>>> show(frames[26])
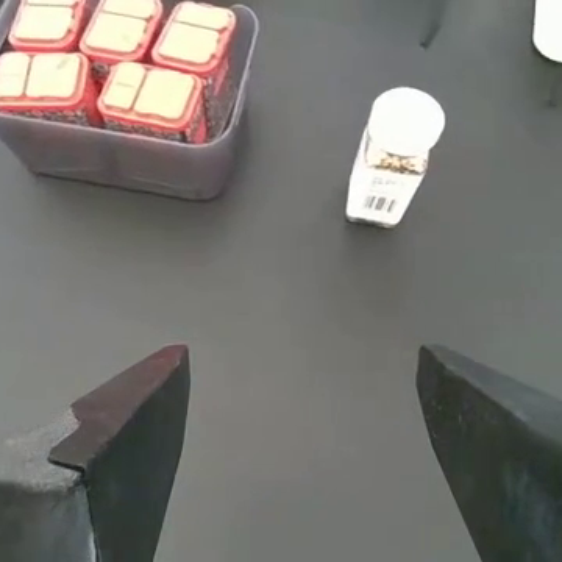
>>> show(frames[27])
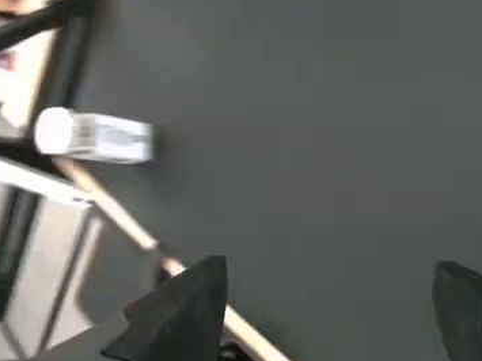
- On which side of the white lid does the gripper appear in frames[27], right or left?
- Right
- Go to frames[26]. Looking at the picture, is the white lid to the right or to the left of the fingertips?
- Right
